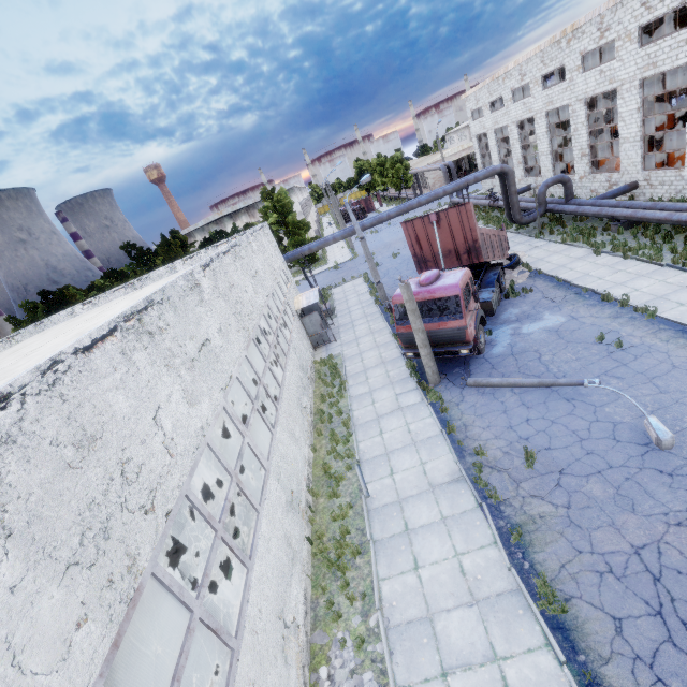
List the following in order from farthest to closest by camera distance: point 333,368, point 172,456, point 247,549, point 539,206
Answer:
point 539,206 → point 333,368 → point 247,549 → point 172,456

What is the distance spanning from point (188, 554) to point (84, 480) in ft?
29.6

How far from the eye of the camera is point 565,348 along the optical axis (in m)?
13.0

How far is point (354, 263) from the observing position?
38.4 meters

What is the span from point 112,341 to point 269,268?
44.5 ft

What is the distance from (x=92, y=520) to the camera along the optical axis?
408 centimetres

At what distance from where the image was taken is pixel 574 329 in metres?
13.8

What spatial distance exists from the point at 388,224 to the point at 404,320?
40322 mm

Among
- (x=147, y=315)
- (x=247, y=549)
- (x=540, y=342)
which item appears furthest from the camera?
(x=540, y=342)

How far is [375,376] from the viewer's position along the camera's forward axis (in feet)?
54.0

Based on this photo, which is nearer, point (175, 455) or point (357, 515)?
point (175, 455)

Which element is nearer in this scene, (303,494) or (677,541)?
(677,541)

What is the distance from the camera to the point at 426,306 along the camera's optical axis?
15109 mm

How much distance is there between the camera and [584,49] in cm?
2247

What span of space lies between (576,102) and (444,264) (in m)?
20.2

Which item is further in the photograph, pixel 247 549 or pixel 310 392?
pixel 310 392

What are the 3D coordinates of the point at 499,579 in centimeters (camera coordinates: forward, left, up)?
(745, -339, -511)

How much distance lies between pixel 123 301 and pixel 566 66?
33.3 metres

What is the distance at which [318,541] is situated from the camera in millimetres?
9938

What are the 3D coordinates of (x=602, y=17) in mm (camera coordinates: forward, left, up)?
(20500, -15471, 19443)

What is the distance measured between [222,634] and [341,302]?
24.3m

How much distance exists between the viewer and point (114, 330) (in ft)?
18.4

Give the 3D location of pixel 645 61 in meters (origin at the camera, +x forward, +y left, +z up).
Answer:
(19.11, -16.81, 15.68)
